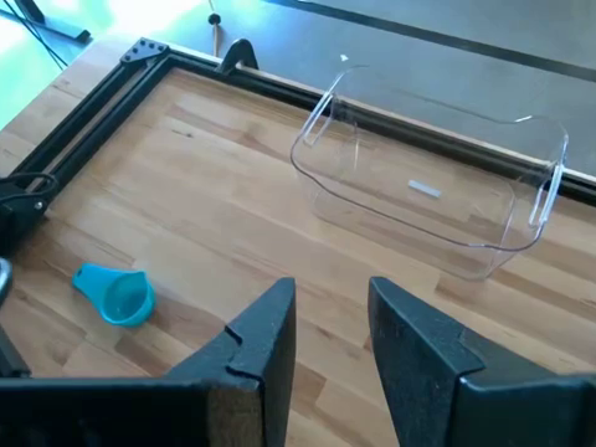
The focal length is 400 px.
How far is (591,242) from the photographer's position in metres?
0.453

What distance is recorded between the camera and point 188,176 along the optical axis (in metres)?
0.562

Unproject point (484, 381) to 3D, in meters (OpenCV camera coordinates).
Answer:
(0.026, 0.022, 0.056)

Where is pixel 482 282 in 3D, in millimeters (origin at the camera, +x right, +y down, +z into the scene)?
(205, 66, 446)

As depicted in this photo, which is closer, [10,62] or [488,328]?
[488,328]

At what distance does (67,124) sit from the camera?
0.608m

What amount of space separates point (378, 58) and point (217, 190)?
1.631 metres

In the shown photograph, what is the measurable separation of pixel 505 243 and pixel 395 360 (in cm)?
43.9

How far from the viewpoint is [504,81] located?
1750 mm

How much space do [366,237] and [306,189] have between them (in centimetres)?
10.5

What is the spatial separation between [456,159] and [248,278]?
307 millimetres

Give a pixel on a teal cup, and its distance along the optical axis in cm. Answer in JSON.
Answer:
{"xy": [117, 296], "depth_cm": 47.2}

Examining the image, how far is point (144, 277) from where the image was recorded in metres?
0.461

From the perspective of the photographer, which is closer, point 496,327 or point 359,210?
point 496,327

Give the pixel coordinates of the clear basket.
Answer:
[427,186]

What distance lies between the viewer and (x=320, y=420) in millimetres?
398

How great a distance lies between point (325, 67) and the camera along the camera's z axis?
1.931 metres

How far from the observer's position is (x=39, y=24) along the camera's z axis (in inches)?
89.55

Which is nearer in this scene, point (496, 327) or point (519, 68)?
point (496, 327)
